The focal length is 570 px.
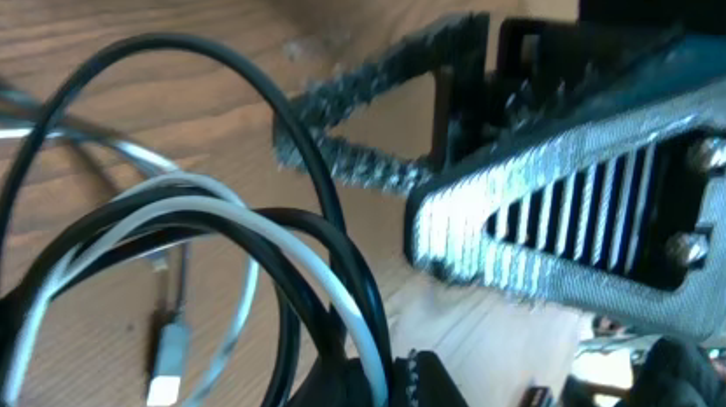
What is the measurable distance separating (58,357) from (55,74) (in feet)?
0.434

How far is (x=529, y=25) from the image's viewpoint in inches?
7.37

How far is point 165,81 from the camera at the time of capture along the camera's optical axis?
1.056ft

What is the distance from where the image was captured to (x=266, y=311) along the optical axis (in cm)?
35.9

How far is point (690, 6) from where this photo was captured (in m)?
0.149

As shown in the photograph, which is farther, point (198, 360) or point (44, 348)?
point (198, 360)

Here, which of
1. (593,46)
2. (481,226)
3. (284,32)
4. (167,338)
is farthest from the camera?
(284,32)

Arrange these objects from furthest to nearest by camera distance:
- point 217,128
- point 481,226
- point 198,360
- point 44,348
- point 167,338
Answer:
point 217,128, point 198,360, point 167,338, point 44,348, point 481,226

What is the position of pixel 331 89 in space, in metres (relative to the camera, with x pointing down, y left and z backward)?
(-0.033, 0.009, -0.163)

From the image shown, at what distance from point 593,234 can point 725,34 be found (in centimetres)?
7.7

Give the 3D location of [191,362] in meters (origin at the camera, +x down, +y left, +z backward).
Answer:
(0.086, 0.092, -0.312)

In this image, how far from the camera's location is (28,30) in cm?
26.7

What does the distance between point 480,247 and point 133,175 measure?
0.244 meters

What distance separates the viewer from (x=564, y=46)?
6.36 inches

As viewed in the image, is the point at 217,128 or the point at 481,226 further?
the point at 217,128

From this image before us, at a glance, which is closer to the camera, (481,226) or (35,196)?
(481,226)

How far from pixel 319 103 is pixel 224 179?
0.652ft

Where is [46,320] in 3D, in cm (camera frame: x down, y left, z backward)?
(5.2, 14.1, -25.8)

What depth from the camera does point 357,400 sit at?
0.270ft

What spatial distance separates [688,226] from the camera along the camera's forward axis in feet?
0.373

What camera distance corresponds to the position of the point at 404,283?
0.482 m

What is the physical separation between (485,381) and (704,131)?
1.642 feet

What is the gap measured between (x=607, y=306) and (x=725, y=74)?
0.050 meters
